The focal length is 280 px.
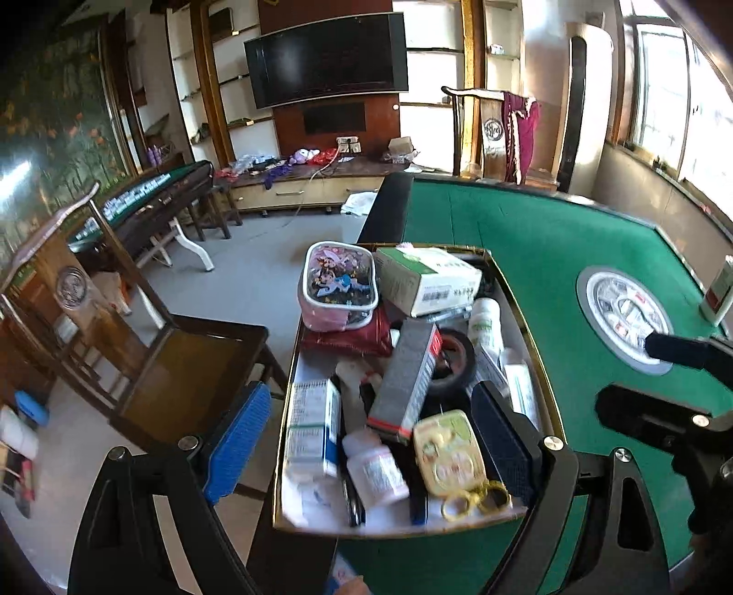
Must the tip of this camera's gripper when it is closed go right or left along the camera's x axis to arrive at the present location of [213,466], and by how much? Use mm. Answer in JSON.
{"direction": "left", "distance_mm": 43}

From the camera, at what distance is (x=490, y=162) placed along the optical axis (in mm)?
1026

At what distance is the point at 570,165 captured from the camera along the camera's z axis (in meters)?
1.357

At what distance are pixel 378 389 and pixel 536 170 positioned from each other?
2.089 m

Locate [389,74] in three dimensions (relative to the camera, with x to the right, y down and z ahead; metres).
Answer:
(0.154, -1.646, 1.436)

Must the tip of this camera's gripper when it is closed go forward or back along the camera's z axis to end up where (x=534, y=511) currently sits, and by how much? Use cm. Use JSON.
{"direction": "back", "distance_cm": 8.7}

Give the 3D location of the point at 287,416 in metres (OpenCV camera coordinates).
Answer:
(-0.060, 0.079, 0.195)

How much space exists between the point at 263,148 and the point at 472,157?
1758 mm

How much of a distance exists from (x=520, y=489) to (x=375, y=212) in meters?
0.503

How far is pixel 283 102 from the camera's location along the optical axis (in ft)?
5.481

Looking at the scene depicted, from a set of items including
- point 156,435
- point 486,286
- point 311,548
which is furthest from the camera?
point 156,435

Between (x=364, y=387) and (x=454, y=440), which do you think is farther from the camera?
(x=364, y=387)

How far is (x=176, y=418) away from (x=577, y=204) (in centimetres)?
110.8

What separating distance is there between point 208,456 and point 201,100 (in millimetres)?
2825

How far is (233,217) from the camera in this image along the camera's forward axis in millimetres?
2032

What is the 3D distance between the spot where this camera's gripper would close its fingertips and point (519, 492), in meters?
0.085

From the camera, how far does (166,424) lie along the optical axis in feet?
1.629

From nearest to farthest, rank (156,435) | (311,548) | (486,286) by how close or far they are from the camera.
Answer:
(311,548)
(486,286)
(156,435)

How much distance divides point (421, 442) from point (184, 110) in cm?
287.1

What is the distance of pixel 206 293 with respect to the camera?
1.508 m

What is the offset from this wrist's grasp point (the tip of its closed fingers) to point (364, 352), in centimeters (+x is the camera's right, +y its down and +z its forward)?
(-0.1, -0.1, 9.8)

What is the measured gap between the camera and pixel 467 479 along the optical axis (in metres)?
0.160

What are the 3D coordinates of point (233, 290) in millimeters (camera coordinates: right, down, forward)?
(-776, -123, 1509)

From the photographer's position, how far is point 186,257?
1.816m

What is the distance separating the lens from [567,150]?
1.321 m

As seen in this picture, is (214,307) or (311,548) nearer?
(311,548)

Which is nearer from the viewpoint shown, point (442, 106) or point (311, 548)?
point (311, 548)
